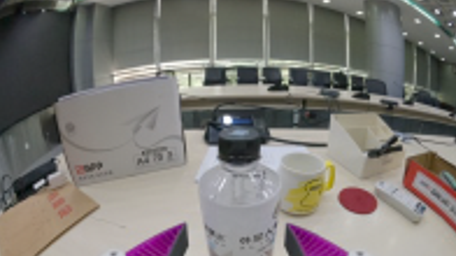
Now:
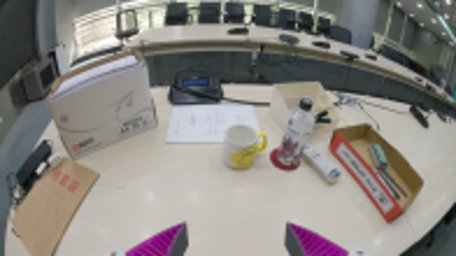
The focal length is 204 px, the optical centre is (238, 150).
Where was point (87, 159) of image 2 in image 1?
[91, 188]
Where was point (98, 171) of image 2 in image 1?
[99, 201]
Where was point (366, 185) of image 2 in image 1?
[450, 214]
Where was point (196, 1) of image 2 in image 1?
[234, 66]
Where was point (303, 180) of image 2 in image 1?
[385, 223]
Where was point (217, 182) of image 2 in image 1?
hidden
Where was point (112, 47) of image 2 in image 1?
hidden
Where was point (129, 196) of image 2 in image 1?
[128, 239]
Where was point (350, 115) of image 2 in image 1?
[410, 151]
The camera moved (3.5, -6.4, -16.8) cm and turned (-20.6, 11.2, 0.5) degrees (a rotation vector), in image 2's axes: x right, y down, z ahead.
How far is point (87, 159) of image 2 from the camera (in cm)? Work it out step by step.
Match in image 1: (91, 188)
Lens distortion: too large to triangulate
Depth: about 49.2 cm
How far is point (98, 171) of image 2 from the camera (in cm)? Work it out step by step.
Match in image 1: (99, 201)
Lens distortion: too large to triangulate
Depth: about 47.0 cm
